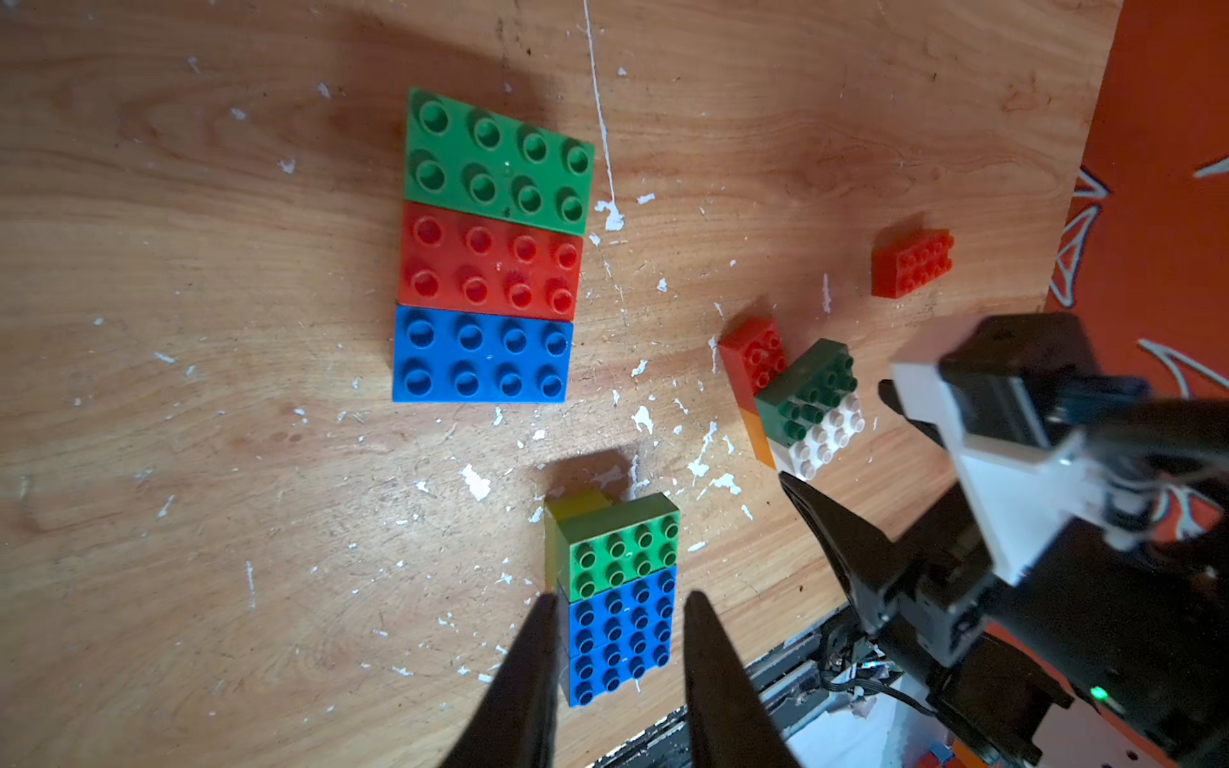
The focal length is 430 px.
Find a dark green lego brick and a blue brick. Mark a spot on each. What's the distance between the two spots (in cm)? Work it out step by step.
Dark green lego brick: pixel (488, 166), depth ≈ 14.6 cm
Blue brick: pixel (463, 358), depth ≈ 15.7 cm
Gap across the image ≈ 6.2 cm
Depth gap = 15.7 − 14.6 = 1.1 cm
Straight-line distance = √(gap across the image² + depth gap²) = √(6.2² + 1.1²) = 6.3 cm
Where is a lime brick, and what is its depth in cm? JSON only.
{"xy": [608, 545], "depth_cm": 21.0}
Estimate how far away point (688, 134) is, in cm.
22.2
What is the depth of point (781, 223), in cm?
26.7
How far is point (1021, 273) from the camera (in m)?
0.440
